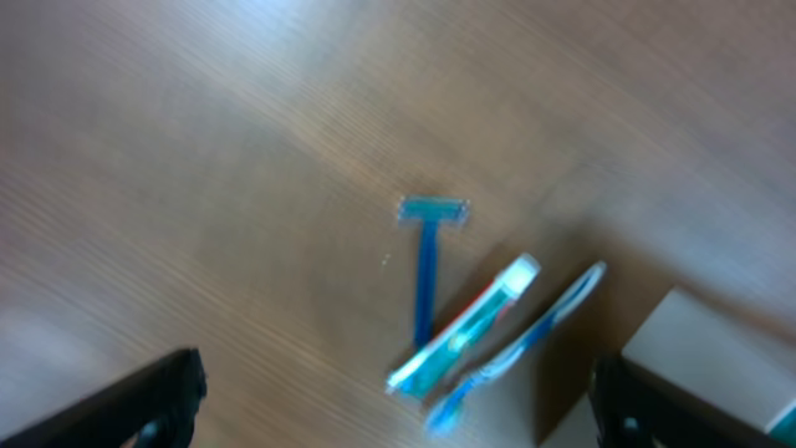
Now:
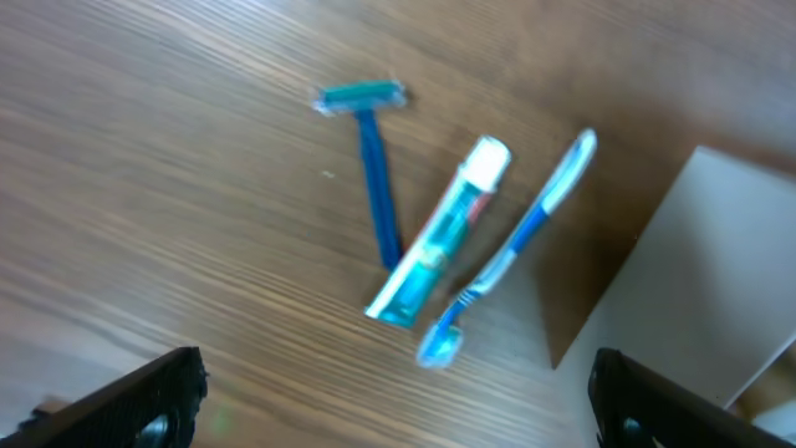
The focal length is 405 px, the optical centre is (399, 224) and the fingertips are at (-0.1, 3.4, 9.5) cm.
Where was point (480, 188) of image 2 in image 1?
[508, 294]
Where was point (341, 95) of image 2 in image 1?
[417, 207]
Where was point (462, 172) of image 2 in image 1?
[498, 280]
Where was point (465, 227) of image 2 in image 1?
[490, 322]
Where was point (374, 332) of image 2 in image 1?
[388, 399]
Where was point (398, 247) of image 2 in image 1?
[430, 330]
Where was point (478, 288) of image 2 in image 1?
[488, 371]
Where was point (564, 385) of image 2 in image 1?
out of view
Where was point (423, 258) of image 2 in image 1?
[449, 341]
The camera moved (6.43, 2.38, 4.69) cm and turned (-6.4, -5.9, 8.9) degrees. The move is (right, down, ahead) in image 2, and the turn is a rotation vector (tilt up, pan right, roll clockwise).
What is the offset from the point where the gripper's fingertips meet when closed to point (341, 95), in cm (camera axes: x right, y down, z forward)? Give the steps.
Match in image 1: (417, 207)
Lens distortion: small
With the camera's turn undone = (417, 207) rotated by (6.4, 5.9, -8.9) degrees = (453, 155)
Shift in x = 453 − 341 = 112 px
Pixels from centre = 453 − 399 = 54 px
Depth = (focal length × move right − pixels from centre × move ahead) ÷ shift = (405 × 6.43 − 54 × 4.69) ÷ 112 = (2604.15 − 253.26) ÷ 112 = 2350.89 ÷ 112 = 21.0 cm
Right of the camera = (x − centre x) × depth ÷ focal length = (341 − 399) × 21.0 ÷ 405 = -3.0 cm
Down from the camera = (y − centre y) × depth ÷ focal length = (95 − 224) × 21.0 ÷ 405 = -6.7 cm
From the fingertips = (right, down, depth) − fingertips = (-3.0, -6.7, 21.0) − (-0.1, 3.4, 9.5) = (-2.9, -10.1, 11.5) cm
Between the fingers? no
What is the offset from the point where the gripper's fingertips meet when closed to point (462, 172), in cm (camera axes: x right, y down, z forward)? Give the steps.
Match in image 1: (498, 280)
Lens distortion: small
With the camera's turn undone = (498, 280) rotated by (6.4, 5.9, -8.9) degrees = (547, 216)
Shift in x = 547 − 462 = 85 px
Pixels from centre = 547 − 399 = 148 px
Depth = (focal length × move right − pixels from centre × move ahead) ÷ shift = (405 × 6.43 − 148 × 4.69) ÷ 85 = (2604.15 − 694.12) ÷ 85 = 1910.03 ÷ 85 = 22.5 cm
Right of the camera = (x − centre x) × depth ÷ focal length = (462 − 399) × 22.5 ÷ 405 = 3.5 cm
Down from the camera = (y − centre y) × depth ÷ focal length = (172 − 224) × 22.5 ÷ 405 = -2.9 cm
From the fingertips = (right, down, depth) − fingertips = (3.5, -2.9, 22.5) − (-0.1, 3.4, 9.5) = (3.6, -6.3, 13.0) cm
Between the fingers? no
